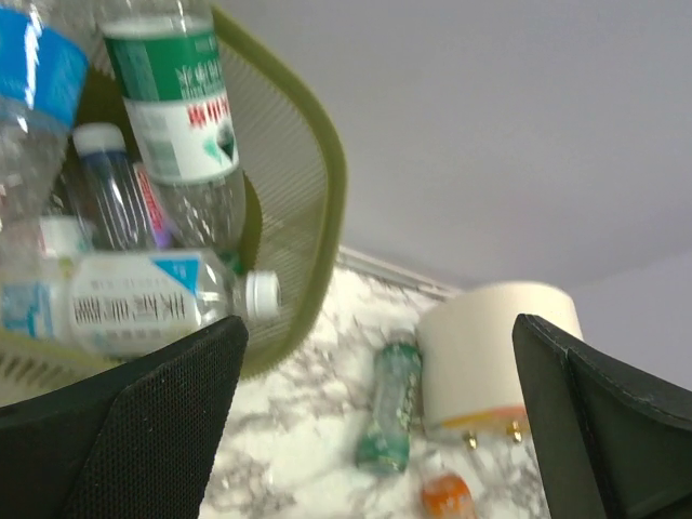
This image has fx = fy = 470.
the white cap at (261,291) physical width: 0.020m
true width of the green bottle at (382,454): 0.056m
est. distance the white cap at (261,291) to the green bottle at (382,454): 0.377m
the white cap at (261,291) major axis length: 0.030m
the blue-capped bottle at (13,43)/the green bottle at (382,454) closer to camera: The blue-capped bottle
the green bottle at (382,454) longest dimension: 0.217m
